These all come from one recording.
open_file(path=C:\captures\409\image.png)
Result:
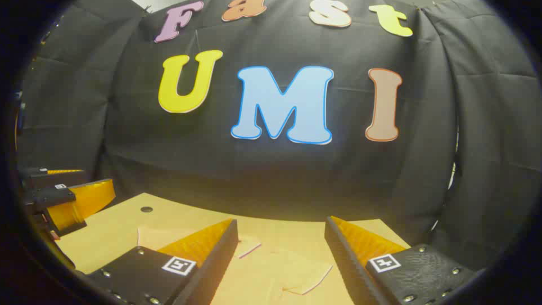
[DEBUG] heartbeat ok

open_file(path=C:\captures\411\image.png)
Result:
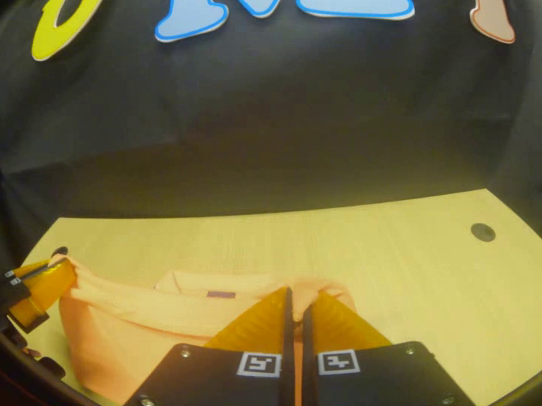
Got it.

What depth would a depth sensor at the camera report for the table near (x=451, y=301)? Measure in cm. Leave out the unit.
22.2
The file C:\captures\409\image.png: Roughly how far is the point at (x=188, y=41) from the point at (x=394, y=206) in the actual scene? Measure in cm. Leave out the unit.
126.8
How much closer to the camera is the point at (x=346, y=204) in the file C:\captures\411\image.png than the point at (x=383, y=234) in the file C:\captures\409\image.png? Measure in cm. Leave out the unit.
8.6
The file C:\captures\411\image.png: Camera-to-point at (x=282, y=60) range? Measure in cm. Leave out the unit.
25.4
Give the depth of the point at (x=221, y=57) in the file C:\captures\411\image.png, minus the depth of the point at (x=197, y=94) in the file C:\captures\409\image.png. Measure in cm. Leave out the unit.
-37.9
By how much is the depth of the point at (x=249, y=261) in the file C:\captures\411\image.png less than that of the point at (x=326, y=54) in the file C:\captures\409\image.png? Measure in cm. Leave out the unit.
20.3
